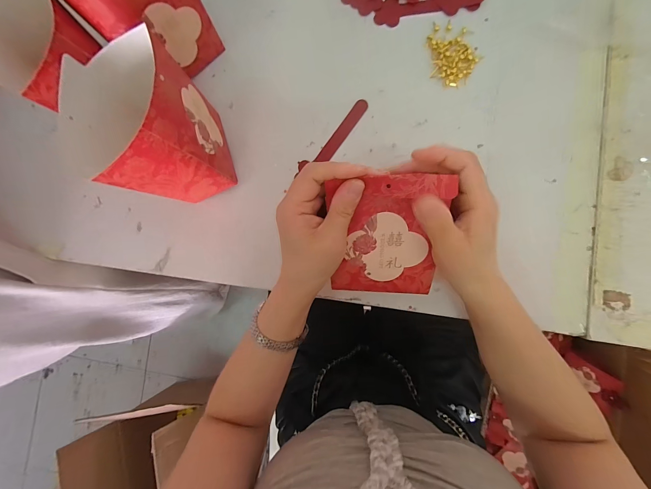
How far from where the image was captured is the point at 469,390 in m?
0.480

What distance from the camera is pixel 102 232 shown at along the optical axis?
0.376 metres

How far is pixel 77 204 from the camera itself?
38.6 centimetres

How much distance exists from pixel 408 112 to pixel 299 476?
38.0 centimetres

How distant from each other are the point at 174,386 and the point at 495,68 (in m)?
1.291

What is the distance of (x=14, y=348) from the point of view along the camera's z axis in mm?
359

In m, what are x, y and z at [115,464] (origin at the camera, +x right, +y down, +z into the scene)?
(-0.599, 0.627, 0.812)

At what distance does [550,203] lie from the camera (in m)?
0.315

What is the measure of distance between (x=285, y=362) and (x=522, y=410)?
245mm

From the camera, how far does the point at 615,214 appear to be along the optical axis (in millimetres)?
303

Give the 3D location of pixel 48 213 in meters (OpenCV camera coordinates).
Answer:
(-0.381, -0.042, 0.393)

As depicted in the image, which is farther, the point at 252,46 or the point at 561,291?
the point at 252,46

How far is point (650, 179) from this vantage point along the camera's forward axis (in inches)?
11.75

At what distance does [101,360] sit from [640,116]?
156.0 cm

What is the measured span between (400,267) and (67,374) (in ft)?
4.872

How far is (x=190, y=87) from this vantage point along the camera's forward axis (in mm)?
294

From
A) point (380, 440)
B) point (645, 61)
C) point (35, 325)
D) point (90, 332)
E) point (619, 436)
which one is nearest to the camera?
point (380, 440)

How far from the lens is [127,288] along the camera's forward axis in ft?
1.608

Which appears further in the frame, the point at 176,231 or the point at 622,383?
the point at 622,383

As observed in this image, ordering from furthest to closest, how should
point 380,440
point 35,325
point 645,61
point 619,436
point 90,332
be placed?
point 619,436
point 90,332
point 35,325
point 645,61
point 380,440

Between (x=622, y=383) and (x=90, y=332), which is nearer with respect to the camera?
(x=90, y=332)

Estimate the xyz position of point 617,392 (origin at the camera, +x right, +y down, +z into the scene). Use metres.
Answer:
(0.724, 0.366, 0.707)

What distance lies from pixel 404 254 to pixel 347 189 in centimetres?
8.5
